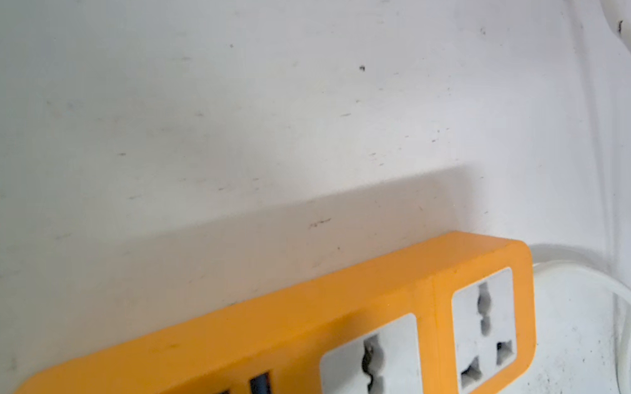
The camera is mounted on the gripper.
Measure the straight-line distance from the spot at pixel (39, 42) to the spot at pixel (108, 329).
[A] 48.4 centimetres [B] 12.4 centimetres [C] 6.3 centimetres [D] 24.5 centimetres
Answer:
[C] 6.3 centimetres
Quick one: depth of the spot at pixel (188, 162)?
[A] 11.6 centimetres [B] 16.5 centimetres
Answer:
[A] 11.6 centimetres
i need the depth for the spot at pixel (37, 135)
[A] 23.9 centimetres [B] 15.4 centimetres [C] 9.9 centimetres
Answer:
[C] 9.9 centimetres
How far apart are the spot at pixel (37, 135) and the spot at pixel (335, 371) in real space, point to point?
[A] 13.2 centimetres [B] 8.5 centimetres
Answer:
[B] 8.5 centimetres
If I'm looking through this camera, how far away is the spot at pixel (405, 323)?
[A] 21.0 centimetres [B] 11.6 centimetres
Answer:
[B] 11.6 centimetres
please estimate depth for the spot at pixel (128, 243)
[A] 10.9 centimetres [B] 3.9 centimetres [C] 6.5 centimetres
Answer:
[A] 10.9 centimetres
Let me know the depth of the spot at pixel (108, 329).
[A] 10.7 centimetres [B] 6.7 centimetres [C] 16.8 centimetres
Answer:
[A] 10.7 centimetres
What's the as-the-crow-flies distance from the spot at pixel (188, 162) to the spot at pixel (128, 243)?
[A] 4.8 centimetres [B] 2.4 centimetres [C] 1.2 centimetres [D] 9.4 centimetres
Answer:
[B] 2.4 centimetres
